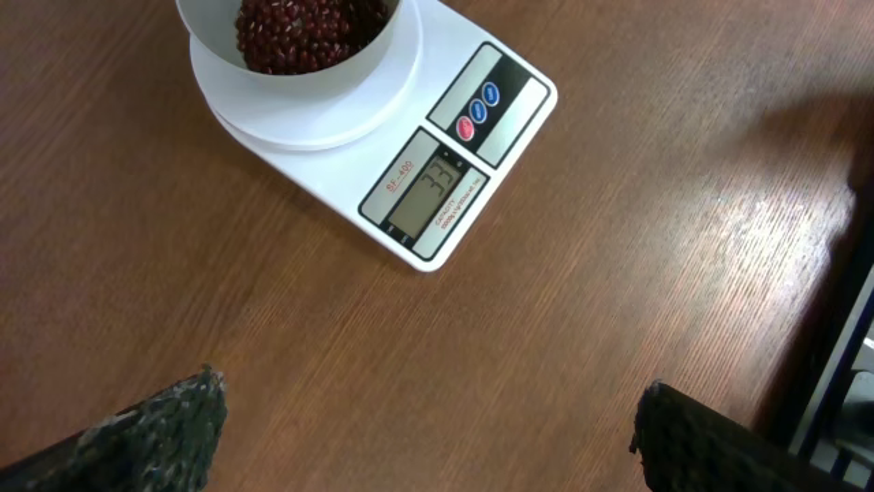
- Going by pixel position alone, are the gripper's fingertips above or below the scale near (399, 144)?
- Below.
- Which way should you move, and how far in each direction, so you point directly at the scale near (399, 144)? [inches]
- 0.9 inches left / 0.3 inches up.
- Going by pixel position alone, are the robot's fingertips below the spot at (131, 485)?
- No.
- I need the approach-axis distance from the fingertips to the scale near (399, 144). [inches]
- 8.2 inches.
